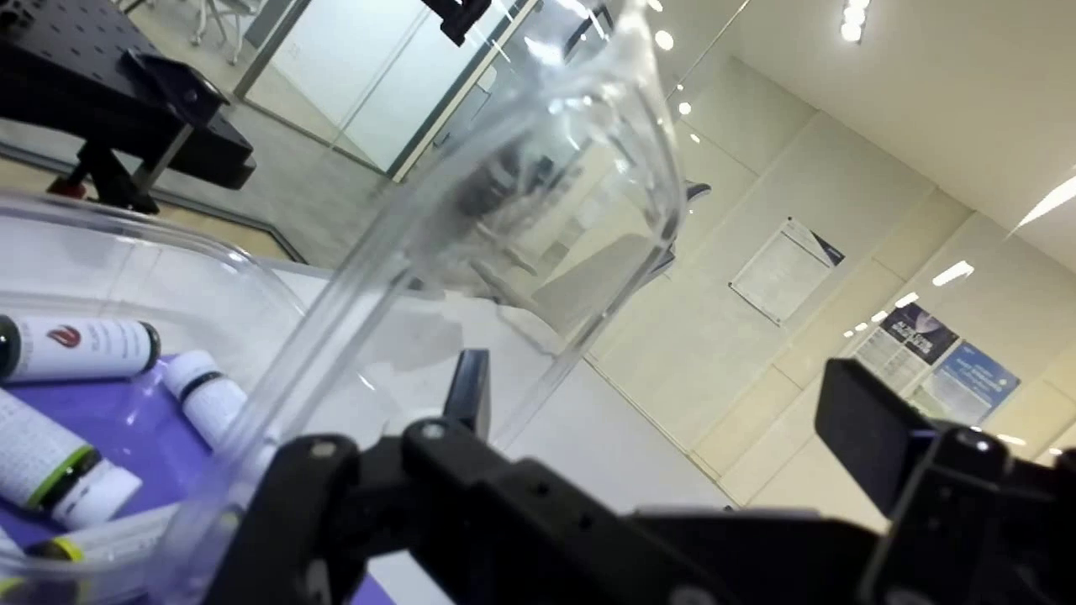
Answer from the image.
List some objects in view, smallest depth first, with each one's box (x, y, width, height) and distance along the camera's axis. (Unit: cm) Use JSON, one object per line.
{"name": "white bottle", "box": [25, 504, 154, 58], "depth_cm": 18.4}
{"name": "white bottle", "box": [0, 390, 141, 139], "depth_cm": 18.7}
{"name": "white bottle", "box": [0, 315, 161, 68], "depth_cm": 22.2}
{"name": "white bottle", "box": [163, 350, 84, 100], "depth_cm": 26.4}
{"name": "black perforated metal plate", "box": [0, 0, 255, 188], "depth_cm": 37.0}
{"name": "blue poster", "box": [936, 341, 84, 69], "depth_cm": 380.1}
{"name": "white paper notice", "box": [853, 328, 77, 65], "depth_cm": 396.4}
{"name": "white paper notice", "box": [730, 218, 114, 106], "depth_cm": 415.5}

